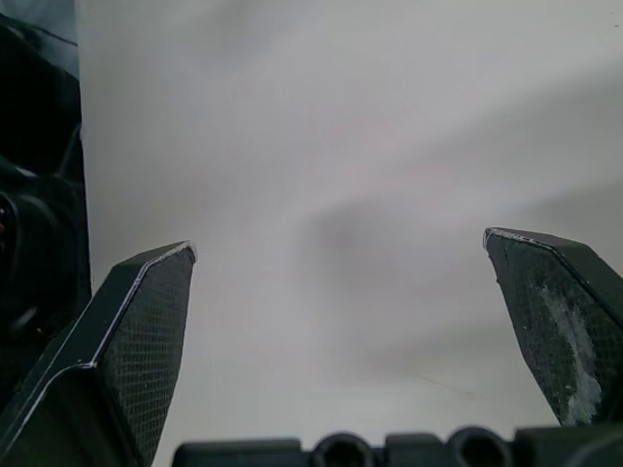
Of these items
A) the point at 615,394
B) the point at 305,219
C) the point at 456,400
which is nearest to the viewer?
the point at 615,394

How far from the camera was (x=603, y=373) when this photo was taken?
6.4 centimetres

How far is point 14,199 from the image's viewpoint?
0.743 ft

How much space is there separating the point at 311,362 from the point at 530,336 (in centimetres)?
7.3

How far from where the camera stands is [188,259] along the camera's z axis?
101 millimetres

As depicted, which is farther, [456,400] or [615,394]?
[456,400]

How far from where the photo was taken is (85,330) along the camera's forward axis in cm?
6.4

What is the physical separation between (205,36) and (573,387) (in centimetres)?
19.0

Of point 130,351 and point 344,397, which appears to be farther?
point 344,397

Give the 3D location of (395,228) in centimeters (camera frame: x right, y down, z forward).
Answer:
(2.7, -0.2, 14.3)

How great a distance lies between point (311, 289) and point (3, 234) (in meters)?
0.170

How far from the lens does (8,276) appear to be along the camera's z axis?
0.718 feet

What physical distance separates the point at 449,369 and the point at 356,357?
0.029 metres

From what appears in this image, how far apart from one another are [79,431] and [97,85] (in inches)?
7.71

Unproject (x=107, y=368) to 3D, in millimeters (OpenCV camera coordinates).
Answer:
(-28, 19, 61)

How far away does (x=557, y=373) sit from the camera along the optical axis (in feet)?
0.247

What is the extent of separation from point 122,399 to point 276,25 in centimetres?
16.5

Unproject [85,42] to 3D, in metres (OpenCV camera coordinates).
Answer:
(-0.117, -0.099, 0.223)

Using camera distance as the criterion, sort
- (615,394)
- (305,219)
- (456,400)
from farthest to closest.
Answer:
(305,219)
(456,400)
(615,394)

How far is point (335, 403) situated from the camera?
5.27 inches

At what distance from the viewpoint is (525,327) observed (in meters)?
0.086

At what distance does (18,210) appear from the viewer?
226mm

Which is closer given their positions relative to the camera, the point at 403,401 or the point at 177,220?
the point at 403,401
